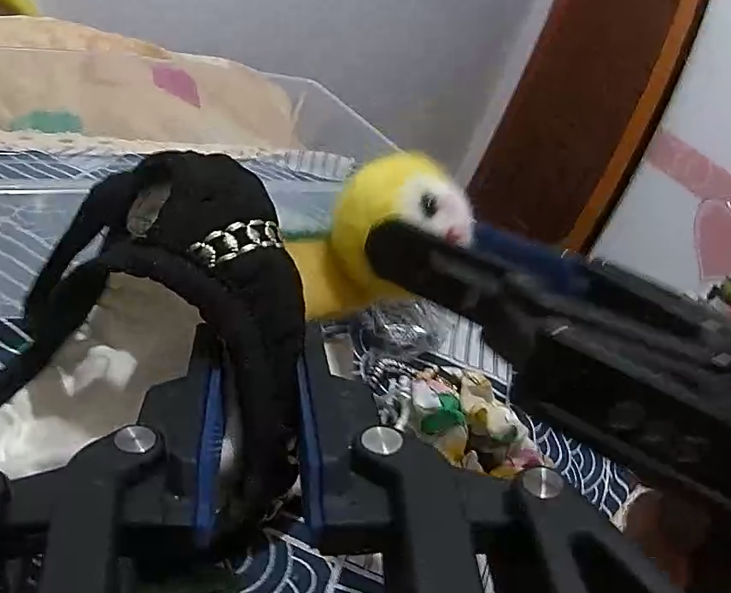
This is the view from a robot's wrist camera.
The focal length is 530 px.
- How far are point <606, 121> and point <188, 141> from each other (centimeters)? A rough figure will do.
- About 203 centimeters.
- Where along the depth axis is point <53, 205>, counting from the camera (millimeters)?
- About 160 millimeters.
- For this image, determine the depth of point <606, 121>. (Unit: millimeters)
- That's 1929 millimeters.
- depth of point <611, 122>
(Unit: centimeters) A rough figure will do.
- Close to 192 centimeters.
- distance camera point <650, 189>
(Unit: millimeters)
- About 1272 millimeters.
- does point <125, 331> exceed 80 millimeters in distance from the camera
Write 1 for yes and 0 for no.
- 1
